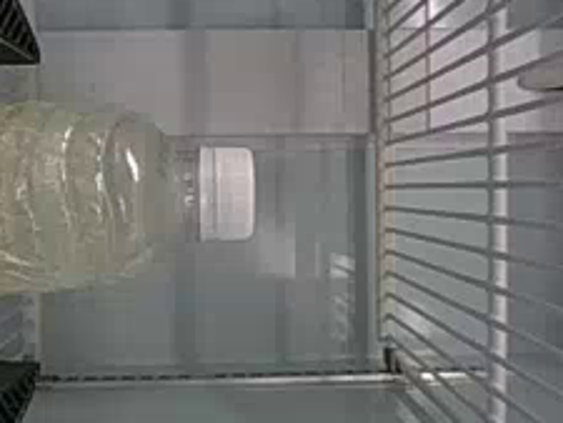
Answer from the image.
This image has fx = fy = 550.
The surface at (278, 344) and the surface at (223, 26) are 262 mm apart.
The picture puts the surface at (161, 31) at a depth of 418 mm.
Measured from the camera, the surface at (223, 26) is 435 mm away.
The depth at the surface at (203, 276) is 440 mm.
